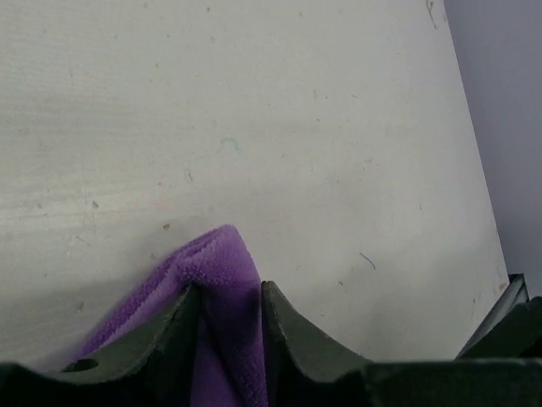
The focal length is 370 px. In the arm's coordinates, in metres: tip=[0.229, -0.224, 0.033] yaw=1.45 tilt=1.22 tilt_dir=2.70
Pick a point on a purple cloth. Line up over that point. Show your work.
Purple cloth: pixel (228, 401)
Where the gripper would land: (231, 287)
Offset right in the picture ≈ 0.009 m
Offset up in the picture ≈ -0.046 m
Picture right, in the arm's axes = (cos(yaw), sin(yaw)) = (cos(1.45), sin(1.45)) = (0.121, 0.993)
Picture up, in the arm's axes = (-sin(yaw), cos(yaw)) = (-0.993, 0.121)
Move = offset right * picture right + offset up * picture up = 0.009 * (0.121, 0.993) + (-0.046) * (-0.993, 0.121) = (0.047, 0.003) m
Goal = tip + move = (0.229, -0.224) + (0.047, 0.003) = (0.276, -0.221) m
Distance to move = sqrt(0.047^2 + 0.003^2) = 0.047 m
Lined up before moving (within 0.02 m)? 0.047 >= 0.02, so no
